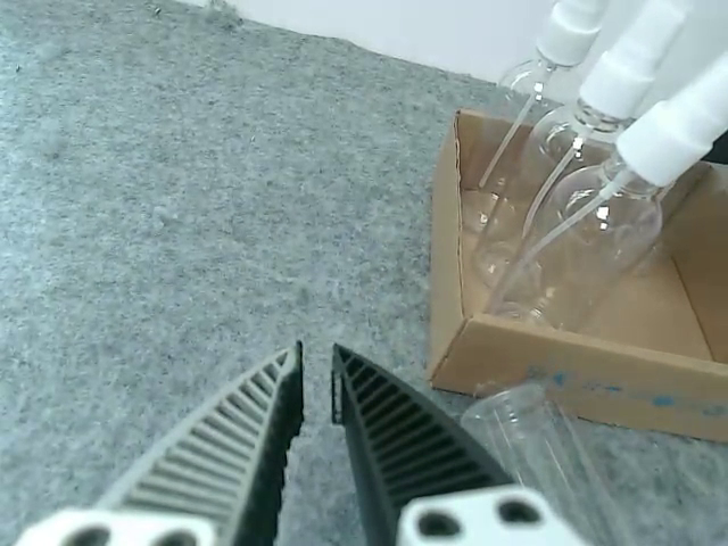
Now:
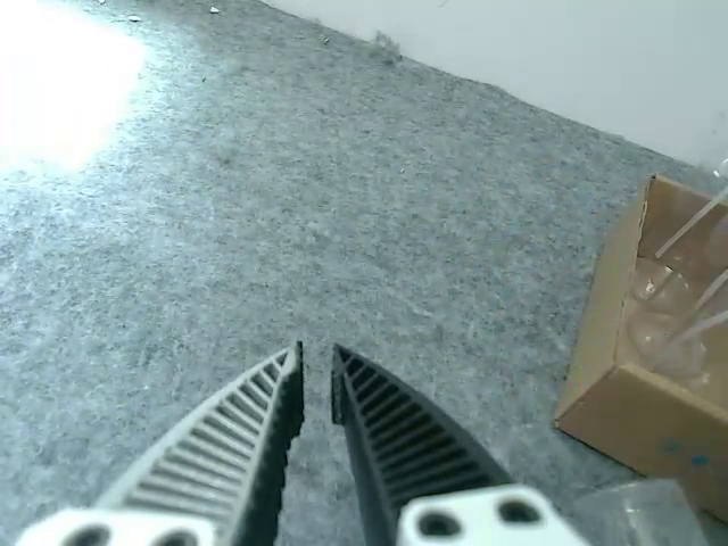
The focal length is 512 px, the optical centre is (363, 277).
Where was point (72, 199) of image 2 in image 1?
out of view
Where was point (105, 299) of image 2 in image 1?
out of view
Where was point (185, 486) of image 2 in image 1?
on the gripper
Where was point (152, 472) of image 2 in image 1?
on the gripper
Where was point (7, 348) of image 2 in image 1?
out of view
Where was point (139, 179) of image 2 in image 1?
out of view
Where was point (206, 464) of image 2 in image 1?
on the gripper
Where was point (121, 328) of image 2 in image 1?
out of view
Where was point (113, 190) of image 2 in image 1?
out of view
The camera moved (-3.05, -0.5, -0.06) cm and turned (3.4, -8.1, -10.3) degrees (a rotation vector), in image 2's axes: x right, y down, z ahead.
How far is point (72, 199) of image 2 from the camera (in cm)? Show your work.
In image 1: out of view, so can't triangulate
Depth ≈ 24.9 cm
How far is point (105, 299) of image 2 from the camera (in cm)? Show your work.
In image 1: out of view, so can't triangulate
Depth ≈ 21.8 cm
